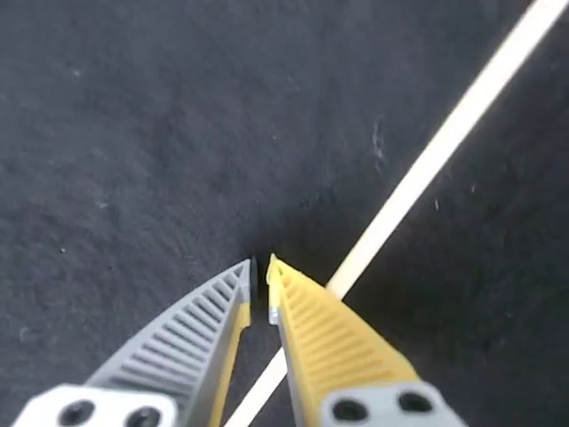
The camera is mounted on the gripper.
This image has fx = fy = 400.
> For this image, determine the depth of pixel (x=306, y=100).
0.126 m
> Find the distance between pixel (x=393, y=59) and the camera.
0.120 m
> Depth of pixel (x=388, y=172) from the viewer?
0.131 m
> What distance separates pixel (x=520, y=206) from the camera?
0.128 m
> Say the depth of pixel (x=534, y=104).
0.118 m
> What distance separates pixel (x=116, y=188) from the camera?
0.139 m
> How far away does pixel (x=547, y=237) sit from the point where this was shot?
0.131 m
